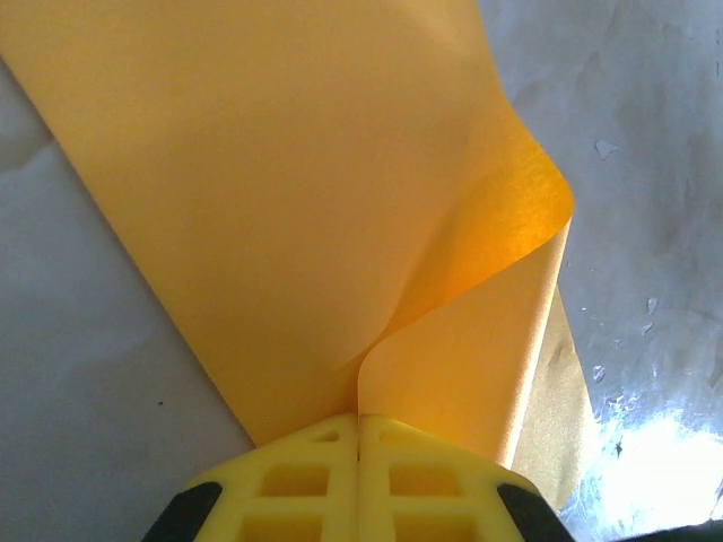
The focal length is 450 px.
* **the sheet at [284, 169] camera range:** 8.1 cm
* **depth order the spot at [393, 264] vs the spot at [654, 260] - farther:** The spot at [654, 260]
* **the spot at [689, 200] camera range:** 19.6 cm
